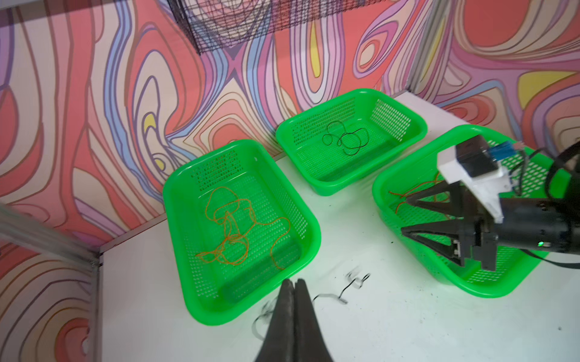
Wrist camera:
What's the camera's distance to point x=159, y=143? 47.8 centimeters
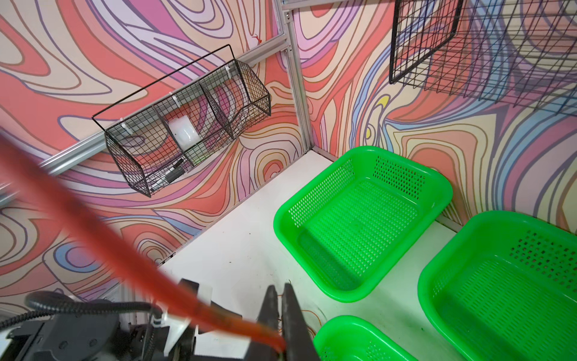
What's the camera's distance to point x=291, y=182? 73.0 centimeters
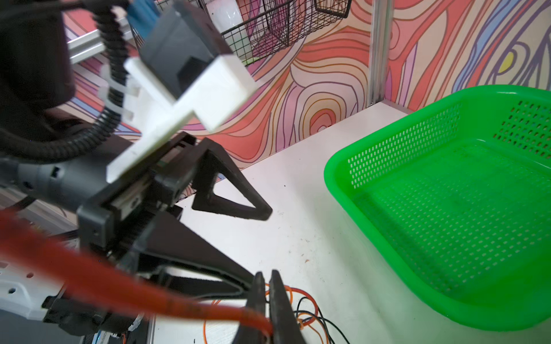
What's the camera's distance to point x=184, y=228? 10.5 centimeters
